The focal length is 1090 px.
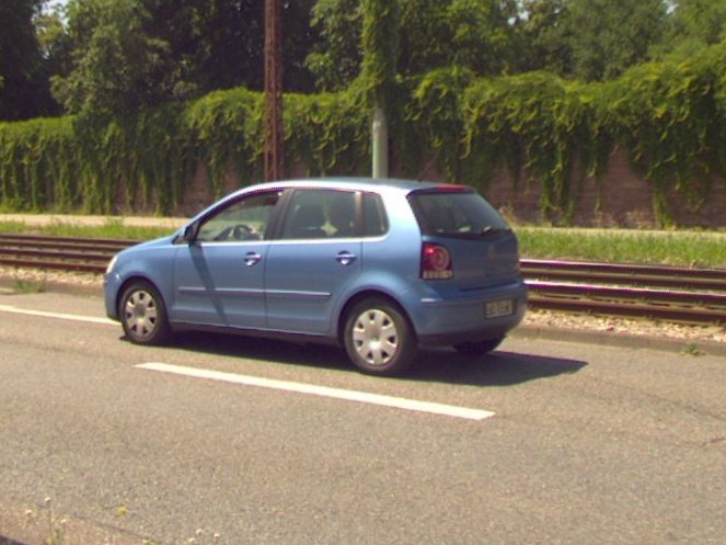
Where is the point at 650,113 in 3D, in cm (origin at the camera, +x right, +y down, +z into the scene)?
(569, -313, 2269)

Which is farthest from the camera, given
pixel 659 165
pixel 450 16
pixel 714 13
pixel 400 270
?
pixel 714 13

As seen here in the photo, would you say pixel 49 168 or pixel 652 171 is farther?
pixel 49 168

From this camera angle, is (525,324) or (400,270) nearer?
(525,324)

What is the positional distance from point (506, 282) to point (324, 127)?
1999 centimetres

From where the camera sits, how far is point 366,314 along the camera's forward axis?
8.16 metres

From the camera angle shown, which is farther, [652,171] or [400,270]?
[652,171]

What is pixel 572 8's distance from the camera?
80.0m

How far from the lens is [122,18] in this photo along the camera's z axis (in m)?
30.4

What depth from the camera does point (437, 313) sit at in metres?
7.86

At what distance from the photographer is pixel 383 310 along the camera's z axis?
26.6ft

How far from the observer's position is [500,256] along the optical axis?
7585 mm

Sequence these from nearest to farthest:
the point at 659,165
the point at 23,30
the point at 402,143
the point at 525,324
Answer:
1. the point at 525,324
2. the point at 659,165
3. the point at 402,143
4. the point at 23,30

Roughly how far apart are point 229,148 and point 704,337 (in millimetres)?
20590

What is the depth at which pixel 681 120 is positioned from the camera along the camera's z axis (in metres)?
22.4

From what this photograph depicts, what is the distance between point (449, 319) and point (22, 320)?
5.29 metres

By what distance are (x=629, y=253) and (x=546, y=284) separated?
0.72m

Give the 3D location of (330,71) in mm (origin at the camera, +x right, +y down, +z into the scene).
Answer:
(-937, -5352, 29798)

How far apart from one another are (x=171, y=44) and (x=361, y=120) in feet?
29.9

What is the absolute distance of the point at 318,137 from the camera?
2734cm

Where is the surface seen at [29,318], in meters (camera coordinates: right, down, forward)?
(-3.51, 0.48, 11.23)

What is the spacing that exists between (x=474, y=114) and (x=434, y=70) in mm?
1475

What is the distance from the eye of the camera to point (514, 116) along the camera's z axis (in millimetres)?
24415
